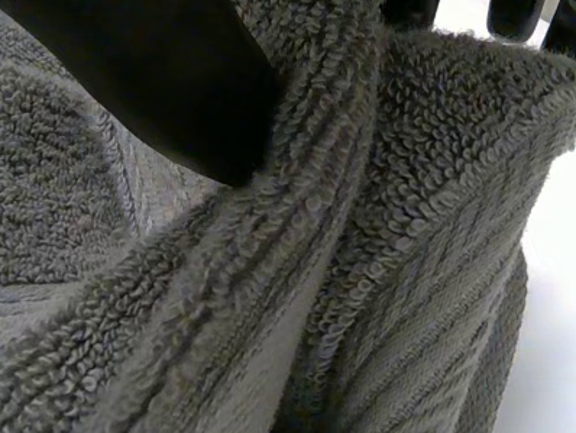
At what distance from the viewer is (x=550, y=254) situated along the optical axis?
311 mm

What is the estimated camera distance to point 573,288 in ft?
0.953

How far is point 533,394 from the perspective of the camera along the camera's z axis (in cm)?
24.3

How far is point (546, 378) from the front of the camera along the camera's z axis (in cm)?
25.0

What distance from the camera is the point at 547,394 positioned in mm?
242
